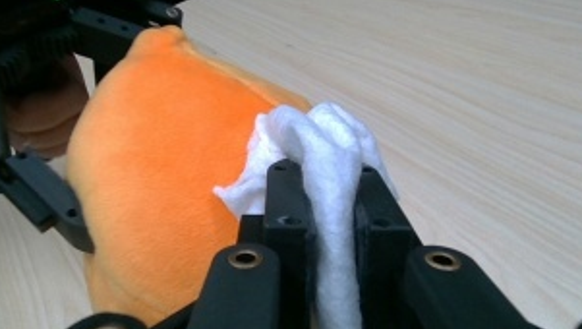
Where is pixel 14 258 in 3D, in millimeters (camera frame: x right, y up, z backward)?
(-181, -61, -267)

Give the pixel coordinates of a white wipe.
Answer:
(331,161)

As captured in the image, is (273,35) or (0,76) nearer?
(0,76)

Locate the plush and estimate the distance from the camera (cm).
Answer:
(157, 180), 11.2 cm

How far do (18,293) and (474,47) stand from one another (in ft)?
1.286

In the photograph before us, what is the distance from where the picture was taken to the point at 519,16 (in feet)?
1.312

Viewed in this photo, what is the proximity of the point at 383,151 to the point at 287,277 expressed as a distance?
22.5 centimetres

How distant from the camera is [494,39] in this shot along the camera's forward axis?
0.376m

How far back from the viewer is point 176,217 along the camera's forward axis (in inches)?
4.25

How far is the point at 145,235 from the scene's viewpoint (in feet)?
0.344

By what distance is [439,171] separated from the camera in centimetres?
26.9

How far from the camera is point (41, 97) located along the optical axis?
192 mm

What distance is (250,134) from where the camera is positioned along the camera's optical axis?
0.407ft

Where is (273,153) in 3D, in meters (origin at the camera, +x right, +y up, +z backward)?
(-0.005, 0.003, -0.113)

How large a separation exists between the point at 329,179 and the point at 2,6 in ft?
0.528

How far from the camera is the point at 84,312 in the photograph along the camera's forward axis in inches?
9.05

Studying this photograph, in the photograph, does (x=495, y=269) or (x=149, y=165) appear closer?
(x=149, y=165)

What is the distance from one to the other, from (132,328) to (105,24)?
6.33 inches

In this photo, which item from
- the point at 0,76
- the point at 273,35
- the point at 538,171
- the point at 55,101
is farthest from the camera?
the point at 273,35
